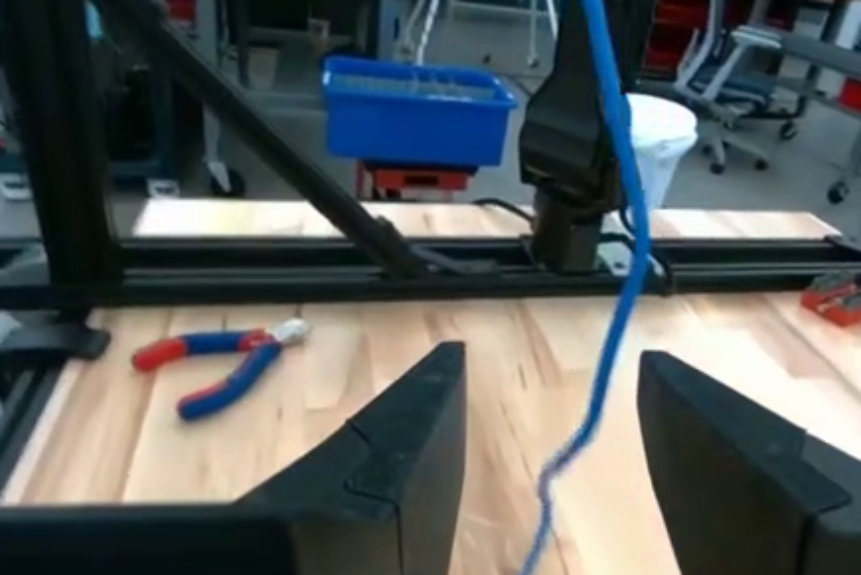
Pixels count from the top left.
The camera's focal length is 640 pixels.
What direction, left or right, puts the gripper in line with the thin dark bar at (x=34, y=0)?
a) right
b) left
b)
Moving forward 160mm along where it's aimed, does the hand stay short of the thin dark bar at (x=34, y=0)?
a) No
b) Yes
b)
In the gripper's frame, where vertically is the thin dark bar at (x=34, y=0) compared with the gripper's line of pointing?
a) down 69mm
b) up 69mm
b)
